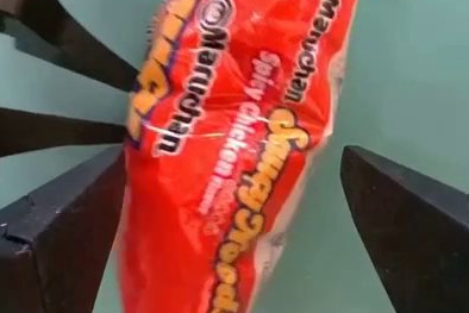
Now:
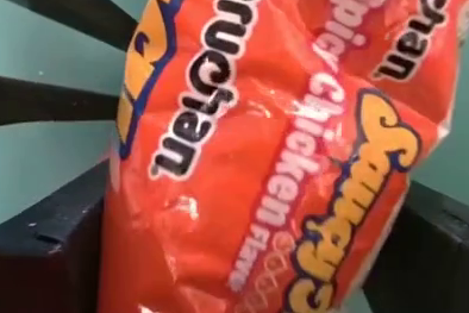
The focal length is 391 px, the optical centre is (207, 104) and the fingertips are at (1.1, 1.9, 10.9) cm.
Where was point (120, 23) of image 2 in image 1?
[124, 72]
